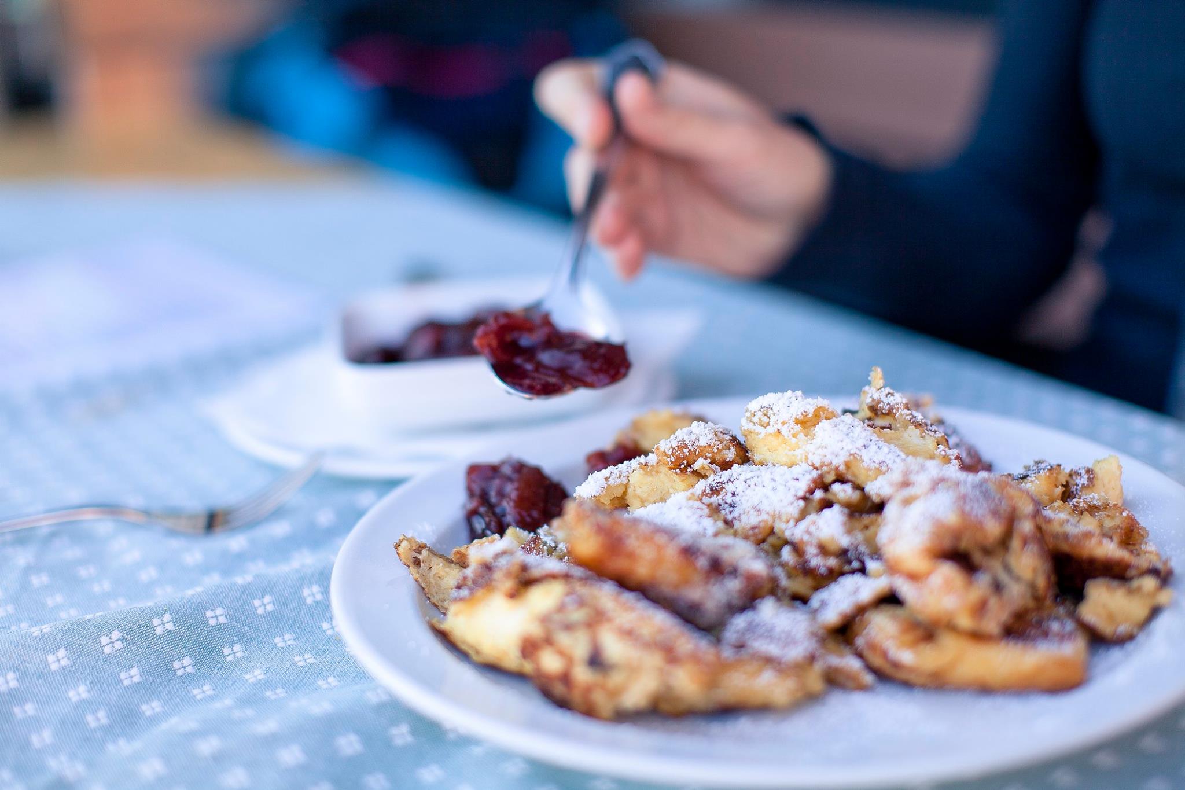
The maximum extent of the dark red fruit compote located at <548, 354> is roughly 48 millimetres.
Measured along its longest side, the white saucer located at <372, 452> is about 144 millimetres.
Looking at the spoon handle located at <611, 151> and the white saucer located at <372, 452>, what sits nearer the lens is the white saucer.
